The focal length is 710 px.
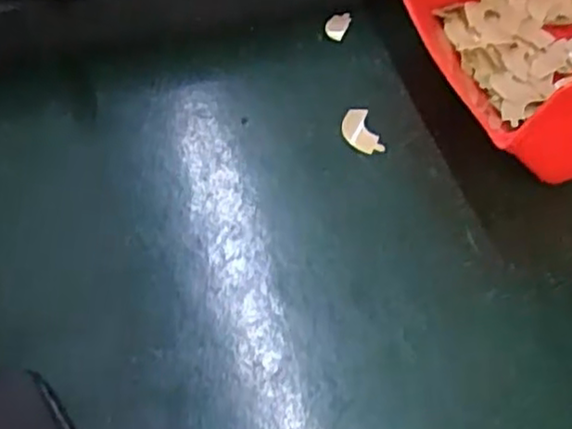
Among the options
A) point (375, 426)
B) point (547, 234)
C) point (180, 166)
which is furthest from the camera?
point (180, 166)

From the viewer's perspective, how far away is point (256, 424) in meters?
0.230

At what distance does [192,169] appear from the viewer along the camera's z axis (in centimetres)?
28.8

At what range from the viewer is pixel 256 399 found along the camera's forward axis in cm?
23.5

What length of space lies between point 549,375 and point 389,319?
5.7cm

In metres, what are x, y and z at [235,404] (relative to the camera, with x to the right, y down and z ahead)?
(-0.016, 0.062, 0.234)

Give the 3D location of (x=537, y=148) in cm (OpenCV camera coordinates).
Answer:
(8.8, -2.3, 24.7)

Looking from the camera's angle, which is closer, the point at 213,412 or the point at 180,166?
the point at 213,412

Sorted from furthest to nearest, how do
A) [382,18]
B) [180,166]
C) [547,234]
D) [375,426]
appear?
1. [382,18]
2. [180,166]
3. [547,234]
4. [375,426]

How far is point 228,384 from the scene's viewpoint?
23.7 cm

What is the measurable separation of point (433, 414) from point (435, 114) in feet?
0.411

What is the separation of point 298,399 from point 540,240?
10.8 cm

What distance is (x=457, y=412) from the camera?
0.232 meters

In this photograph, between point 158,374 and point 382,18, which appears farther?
point 382,18

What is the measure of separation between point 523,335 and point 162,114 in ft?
0.567

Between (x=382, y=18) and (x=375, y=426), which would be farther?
(x=382, y=18)

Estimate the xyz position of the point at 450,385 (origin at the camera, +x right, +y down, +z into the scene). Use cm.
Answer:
(5.5, 5.8, 23.7)

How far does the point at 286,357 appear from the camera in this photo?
0.801 ft

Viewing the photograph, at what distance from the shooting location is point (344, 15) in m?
0.332

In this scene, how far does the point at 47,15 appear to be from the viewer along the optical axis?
31.0 cm

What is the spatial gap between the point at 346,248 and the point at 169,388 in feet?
0.268

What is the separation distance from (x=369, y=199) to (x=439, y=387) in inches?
3.13

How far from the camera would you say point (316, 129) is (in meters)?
0.301
